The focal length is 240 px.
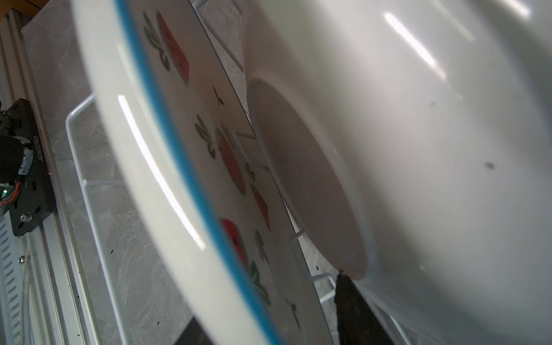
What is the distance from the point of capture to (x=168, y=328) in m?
0.268

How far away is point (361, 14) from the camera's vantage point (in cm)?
4.7

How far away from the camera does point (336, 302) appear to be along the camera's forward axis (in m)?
0.092

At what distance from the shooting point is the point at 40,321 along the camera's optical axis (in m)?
0.330

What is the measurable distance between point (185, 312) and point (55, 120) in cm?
34.0

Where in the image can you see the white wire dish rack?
[75, 148]

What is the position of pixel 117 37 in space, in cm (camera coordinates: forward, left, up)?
(4.3, 2.9, 2.3)

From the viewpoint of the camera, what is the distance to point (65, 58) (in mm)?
389

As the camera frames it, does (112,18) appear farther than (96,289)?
No

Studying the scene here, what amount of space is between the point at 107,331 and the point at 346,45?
372mm

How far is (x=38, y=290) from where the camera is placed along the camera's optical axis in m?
0.336

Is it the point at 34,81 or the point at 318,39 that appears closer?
the point at 318,39

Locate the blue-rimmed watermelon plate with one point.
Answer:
(176, 127)

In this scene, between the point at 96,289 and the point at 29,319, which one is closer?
the point at 96,289

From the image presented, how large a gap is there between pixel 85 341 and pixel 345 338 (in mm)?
355

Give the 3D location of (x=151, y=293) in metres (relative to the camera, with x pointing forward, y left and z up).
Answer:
(0.281, 0.134, -0.121)

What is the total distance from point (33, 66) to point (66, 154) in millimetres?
196

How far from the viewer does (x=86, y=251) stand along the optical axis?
32.1 cm

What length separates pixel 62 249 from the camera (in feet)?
1.097
